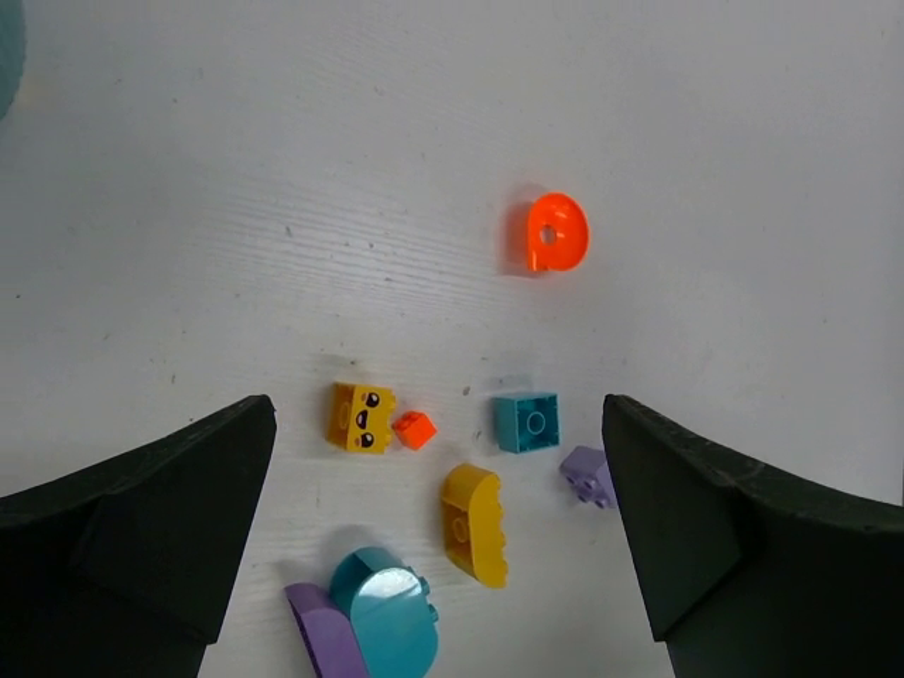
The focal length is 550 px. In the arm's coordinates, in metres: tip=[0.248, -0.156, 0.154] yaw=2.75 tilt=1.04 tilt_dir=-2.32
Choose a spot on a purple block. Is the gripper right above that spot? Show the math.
Purple block: pixel (328, 634)
Going straight down, the gripper lands at: (297, 394)
Error right in the image: about 0.007 m
Error up in the image: about -0.109 m
Image right, in the arm's axes = (cos(yaw), sin(yaw)) = (cos(2.75), sin(2.75)) = (-0.924, 0.382)
Image up, in the arm's axes = (-sin(yaw), cos(yaw)) = (-0.382, -0.924)
Move = error right * image right + error up * image up = 0.007 * (-0.924, 0.382) + (-0.109) * (-0.382, -0.924) = (0.035, 0.103) m
Target = tip + move = (0.248, -0.156) + (0.035, 0.103) = (0.283, -0.053) m
Length of the move = sqrt(0.035^2 + 0.103^2) = 0.109 m
Lined up (within 0.02 m)? 0.109 >= 0.02, so no
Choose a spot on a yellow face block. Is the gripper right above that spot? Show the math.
Yellow face block: pixel (362, 408)
Going straight down, the gripper lands at: (297, 394)
Error right in the image: about 0.022 m
Error up in the image: about -0.007 m
Image right, in the arm's axes = (cos(yaw), sin(yaw)) = (cos(2.75), sin(2.75)) = (-0.924, 0.382)
Image up, in the arm's axes = (-sin(yaw), cos(yaw)) = (-0.382, -0.924)
Move = error right * image right + error up * image up = 0.022 * (-0.924, 0.382) + (-0.007) * (-0.382, -0.924) = (-0.018, 0.015) m
Target = tip + move = (0.248, -0.156) + (-0.018, 0.015) = (0.230, -0.141) m
Length of the move = sqrt((-0.018)^2 + 0.015^2) = 0.023 m
Lined up (within 0.02 m)? 0.023 >= 0.02, so no
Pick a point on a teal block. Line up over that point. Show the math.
Teal block: pixel (526, 417)
Going straight down, the gripper lands at: (297, 394)
Error right in the image: about 0.125 m
Error up in the image: about -0.017 m
Image right, in the arm's axes = (cos(yaw), sin(yaw)) = (cos(2.75), sin(2.75)) = (-0.924, 0.382)
Image up, in the arm's axes = (-sin(yaw), cos(yaw)) = (-0.382, -0.924)
Move = error right * image right + error up * image up = 0.125 * (-0.924, 0.382) + (-0.017) * (-0.382, -0.924) = (-0.109, 0.063) m
Target = tip + move = (0.248, -0.156) + (-0.109, 0.063) = (0.139, -0.093) m
Length of the move = sqrt((-0.109)^2 + 0.063^2) = 0.126 m
Lined up already (within 0.02 m)? 0.126 >= 0.02, so no
